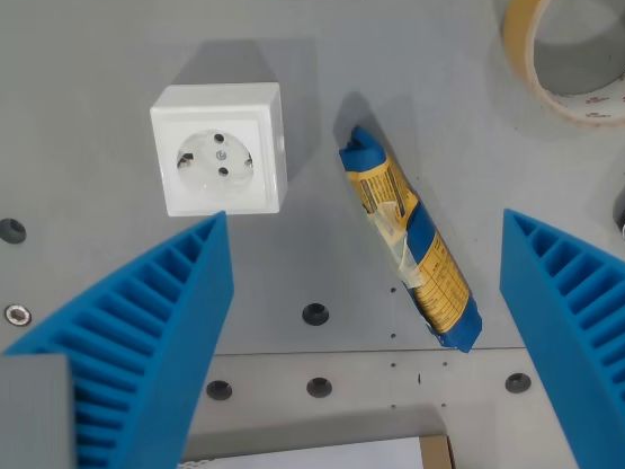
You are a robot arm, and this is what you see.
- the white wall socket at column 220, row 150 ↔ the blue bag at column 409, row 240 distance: 119 mm
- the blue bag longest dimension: 153 mm
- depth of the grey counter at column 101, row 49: 375 mm
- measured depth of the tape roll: 379 mm
